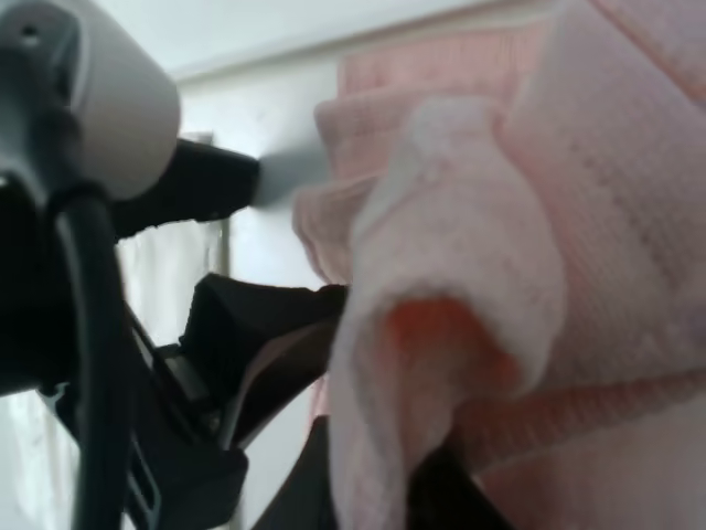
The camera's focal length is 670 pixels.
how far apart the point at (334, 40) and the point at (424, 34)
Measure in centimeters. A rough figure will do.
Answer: 4 centimeters.
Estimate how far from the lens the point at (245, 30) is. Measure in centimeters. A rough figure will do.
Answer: 26 centimeters.
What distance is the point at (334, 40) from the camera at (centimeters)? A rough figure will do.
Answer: 23 centimeters.
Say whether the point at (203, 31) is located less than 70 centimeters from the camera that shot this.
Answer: Yes.
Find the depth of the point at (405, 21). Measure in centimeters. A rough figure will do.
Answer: 21 centimeters.
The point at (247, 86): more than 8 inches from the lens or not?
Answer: Yes.
